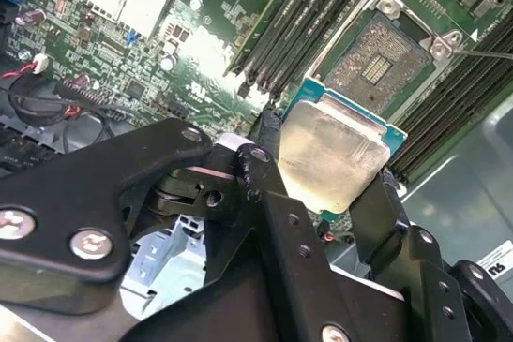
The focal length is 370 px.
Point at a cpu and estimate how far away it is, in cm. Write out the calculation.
Position in the image: (333, 151)
Opposite edges: (281, 125), (373, 180)
Size in pixels = sqrt((373 - 281)^2 + (180 - 125)^2) = 107 px
Actual size: about 4.2 cm
Depth = focal length * actual size / size in pixels = 370 * 4.2 / 107 = 14.5 cm
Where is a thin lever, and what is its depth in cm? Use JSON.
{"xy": [497, 55], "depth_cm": 24.6}
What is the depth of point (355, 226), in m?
0.147
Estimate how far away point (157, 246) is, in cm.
30.0
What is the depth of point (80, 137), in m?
0.288
